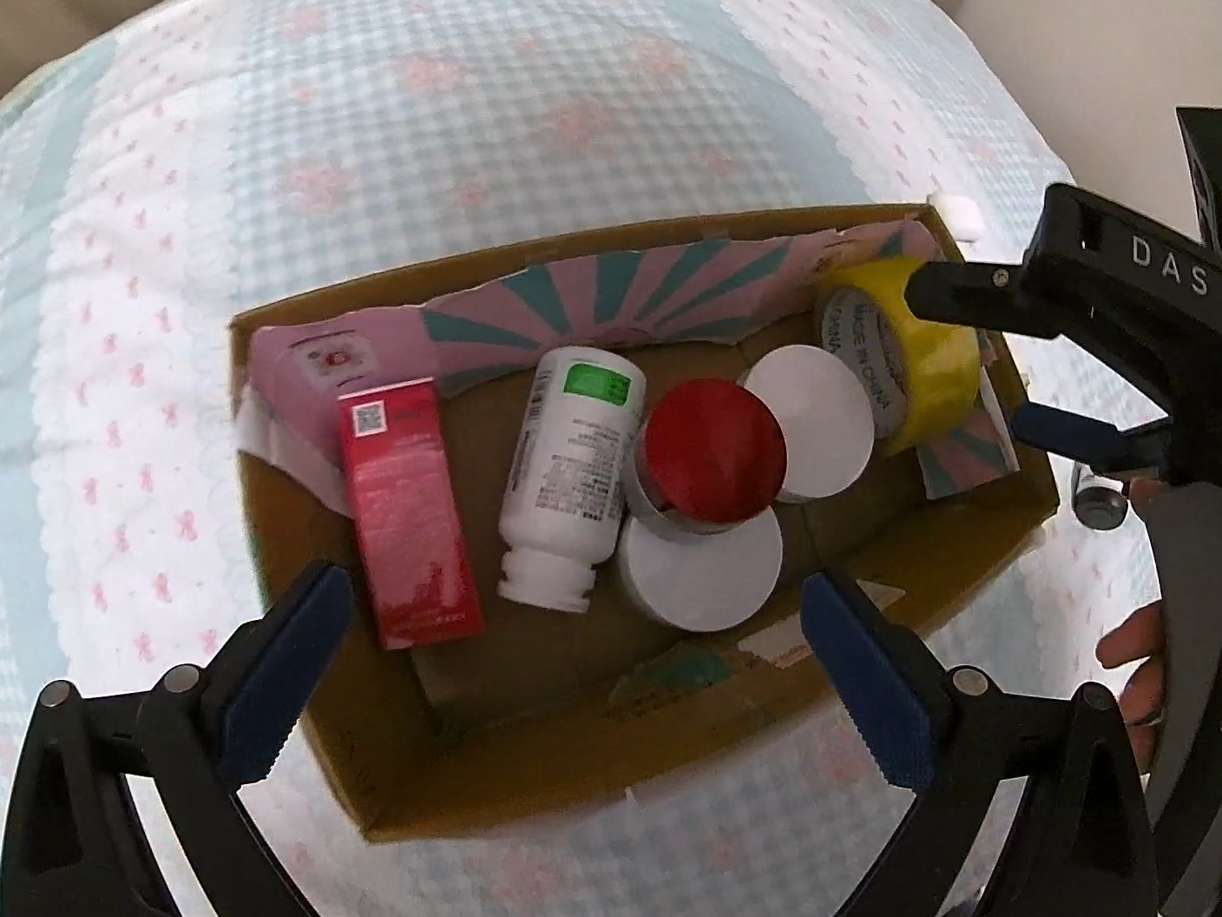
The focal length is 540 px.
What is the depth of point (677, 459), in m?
0.171
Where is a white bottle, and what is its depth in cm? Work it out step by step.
Position in the image: (570, 475)
Opposite edges: (542, 607), (594, 348)
Size in pixels = √((594 - 542)² + (607 - 348)²) = 264 px
True size ≈ 10.3 cm
Distance = focal length × true size / size in pixels = 540 × 10.3 / 264 = 21.1 cm
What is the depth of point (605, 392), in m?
0.208
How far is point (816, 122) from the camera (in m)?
0.333
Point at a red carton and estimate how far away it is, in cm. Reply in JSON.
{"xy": [410, 510], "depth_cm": 18.7}
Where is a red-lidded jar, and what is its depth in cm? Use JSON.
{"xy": [713, 453], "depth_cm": 17.3}
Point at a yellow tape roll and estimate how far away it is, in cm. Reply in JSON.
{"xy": [891, 353], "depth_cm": 21.1}
